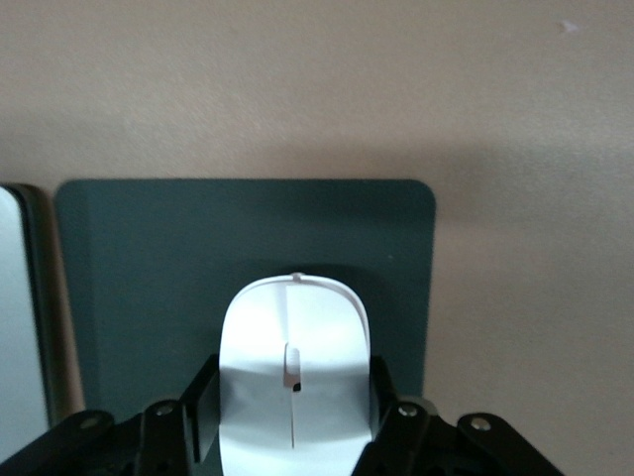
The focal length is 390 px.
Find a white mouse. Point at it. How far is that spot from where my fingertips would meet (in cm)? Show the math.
Where the fingertips would meet: pixel (296, 387), depth ≈ 16.4 cm
White mouse: pixel (295, 332), depth ≈ 13.2 cm
Forward = object depth − fingertip depth = 13.2 − 16.4 = -3.2 cm
Right of the fingertips ≈ 0.2 cm
Down from the fingertips ≈ -3.1 cm
Total distance = √(forward² + right² + down²) = √((-3.2)² + 0.2² + (-3.1)²) = 4.5 cm
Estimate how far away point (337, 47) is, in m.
0.148
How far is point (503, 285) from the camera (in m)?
0.166
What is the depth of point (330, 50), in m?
0.148
